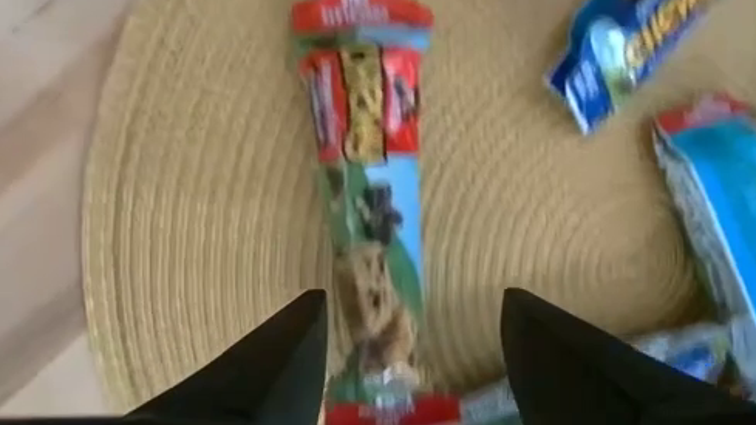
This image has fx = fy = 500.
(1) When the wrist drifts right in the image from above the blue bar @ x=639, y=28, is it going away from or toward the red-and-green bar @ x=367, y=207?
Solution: away from
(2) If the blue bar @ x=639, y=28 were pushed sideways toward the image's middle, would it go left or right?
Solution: left
